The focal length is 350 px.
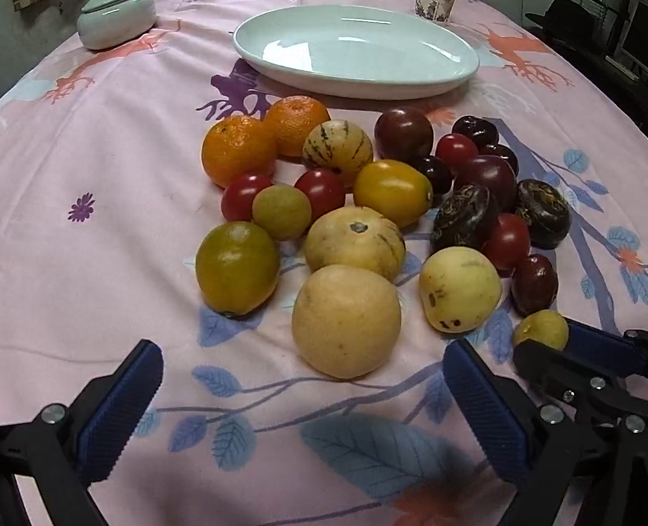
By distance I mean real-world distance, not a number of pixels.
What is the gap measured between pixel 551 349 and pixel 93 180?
0.300 meters

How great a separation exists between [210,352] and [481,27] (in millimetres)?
591

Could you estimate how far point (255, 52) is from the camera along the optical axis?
298 millimetres

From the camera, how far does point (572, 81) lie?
330 mm

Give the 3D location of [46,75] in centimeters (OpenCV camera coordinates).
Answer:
(-41.7, -27.9, 33.5)

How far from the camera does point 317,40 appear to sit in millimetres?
342

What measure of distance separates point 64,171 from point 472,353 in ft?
0.979

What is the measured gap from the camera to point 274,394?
13.6 centimetres

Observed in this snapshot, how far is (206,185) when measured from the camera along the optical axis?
0.685ft

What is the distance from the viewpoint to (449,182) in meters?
0.192

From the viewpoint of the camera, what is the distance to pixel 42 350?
5.35 inches

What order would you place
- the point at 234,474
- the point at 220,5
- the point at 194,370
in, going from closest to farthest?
the point at 234,474
the point at 194,370
the point at 220,5

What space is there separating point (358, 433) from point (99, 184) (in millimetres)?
230

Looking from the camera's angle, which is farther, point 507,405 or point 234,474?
point 234,474

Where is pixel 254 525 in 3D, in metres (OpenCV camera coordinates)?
(-0.024, 0.099, 0.101)

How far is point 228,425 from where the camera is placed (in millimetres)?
129

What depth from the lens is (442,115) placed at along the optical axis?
26.1cm

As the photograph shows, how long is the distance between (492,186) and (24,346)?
0.923 feet

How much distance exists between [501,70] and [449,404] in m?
0.384

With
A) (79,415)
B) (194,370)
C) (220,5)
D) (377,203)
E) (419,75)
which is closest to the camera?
(79,415)

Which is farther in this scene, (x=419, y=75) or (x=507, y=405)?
(x=419, y=75)

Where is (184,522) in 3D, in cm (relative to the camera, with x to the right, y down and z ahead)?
(-5.2, 10.3, 9.9)

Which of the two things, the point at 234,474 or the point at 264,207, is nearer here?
the point at 234,474
